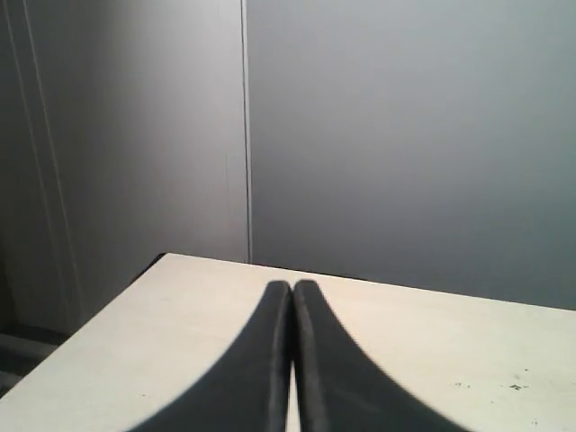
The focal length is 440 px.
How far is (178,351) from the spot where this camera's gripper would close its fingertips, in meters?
0.500

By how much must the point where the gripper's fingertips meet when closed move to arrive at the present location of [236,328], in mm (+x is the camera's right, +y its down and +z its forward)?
(-71, 151, 494)

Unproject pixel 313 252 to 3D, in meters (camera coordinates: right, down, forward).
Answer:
(0.059, 0.123, 0.957)

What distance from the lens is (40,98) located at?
1.005 metres

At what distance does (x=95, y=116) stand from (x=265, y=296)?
995 millimetres

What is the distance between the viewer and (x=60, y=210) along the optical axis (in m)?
1.111

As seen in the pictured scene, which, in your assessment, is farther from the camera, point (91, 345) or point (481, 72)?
point (481, 72)

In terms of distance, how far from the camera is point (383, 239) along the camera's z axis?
903mm

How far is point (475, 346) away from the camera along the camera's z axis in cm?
58.2

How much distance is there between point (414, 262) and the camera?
35.54 inches

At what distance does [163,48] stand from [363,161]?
0.457m

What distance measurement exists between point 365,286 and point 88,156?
706 mm

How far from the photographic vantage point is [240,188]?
3.147ft

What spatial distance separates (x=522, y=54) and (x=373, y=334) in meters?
0.513

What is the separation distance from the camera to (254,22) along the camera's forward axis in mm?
827

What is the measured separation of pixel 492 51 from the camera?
0.741 metres

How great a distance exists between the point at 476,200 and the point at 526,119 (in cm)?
16.3

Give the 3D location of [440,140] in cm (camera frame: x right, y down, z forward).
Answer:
(28.2, -10.0, 81.2)

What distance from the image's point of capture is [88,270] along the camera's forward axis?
1.162 metres

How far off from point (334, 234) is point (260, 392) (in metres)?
0.869

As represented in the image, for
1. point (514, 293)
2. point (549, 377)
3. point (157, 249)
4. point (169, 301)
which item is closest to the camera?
point (549, 377)

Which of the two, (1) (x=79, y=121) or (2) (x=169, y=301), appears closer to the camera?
(2) (x=169, y=301)

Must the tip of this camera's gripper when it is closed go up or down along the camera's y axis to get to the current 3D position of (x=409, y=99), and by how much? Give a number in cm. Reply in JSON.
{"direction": "up", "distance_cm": 20.6}

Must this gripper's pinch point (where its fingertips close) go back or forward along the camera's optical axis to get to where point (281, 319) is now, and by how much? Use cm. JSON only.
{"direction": "back", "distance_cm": 2.7}

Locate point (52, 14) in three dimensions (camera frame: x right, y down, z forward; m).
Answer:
(-0.481, -0.373, 0.922)

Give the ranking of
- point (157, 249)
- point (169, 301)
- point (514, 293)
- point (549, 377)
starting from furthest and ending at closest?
point (157, 249), point (514, 293), point (169, 301), point (549, 377)

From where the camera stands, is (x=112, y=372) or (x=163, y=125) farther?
(x=163, y=125)
